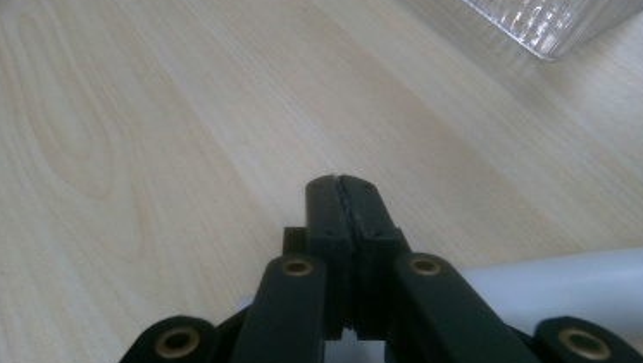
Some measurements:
Input: Could you figure out which of the spot at pixel x=185, y=54 and the spot at pixel x=154, y=196 is farther away?
Output: spot at pixel x=185, y=54
Input: The spot at pixel x=38, y=86 farther than the spot at pixel x=433, y=295 by, in centimetres? Digits only.
Output: 10.0
Input: Going by depth from the camera, is the spot at pixel x=323, y=262 the nearer one relative to the spot at pixel x=131, y=262? Answer yes or no.
Output: yes
Input: distance from camera to the spot at pixel x=585, y=0, in centimetres? Digits only.
Output: 14.2
